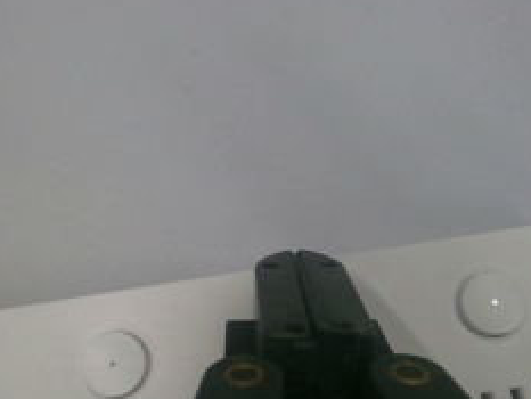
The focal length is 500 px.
**Question:** Could a parallel gripper set to 3.1 centimetres close around the round button near (491, 302)? (Y/N)
**Answer:** Y

**Question:** Range to the round button near (491, 302)? Round it. Tell me briefly.
**Answer:** About 11 centimetres from the camera.

